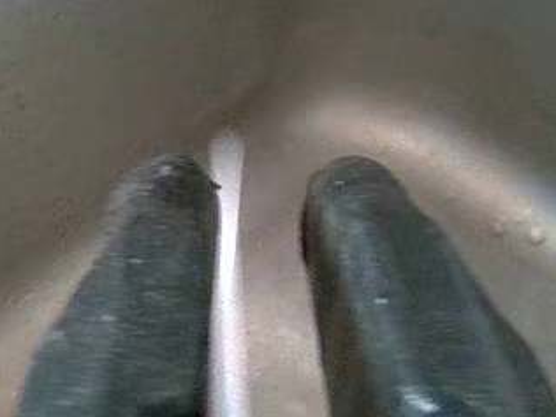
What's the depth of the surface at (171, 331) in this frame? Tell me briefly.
The depth is 2.5 inches.
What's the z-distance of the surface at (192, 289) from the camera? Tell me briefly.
Roughly 2.7 inches from the viewpoint.
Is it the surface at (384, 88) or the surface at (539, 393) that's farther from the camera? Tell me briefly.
The surface at (384, 88) is deeper.
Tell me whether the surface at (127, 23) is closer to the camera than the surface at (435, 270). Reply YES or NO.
NO
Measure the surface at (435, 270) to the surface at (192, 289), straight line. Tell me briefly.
That's roughly 0.9 inches.
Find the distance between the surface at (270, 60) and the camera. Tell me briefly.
About 11.6 inches from the camera.
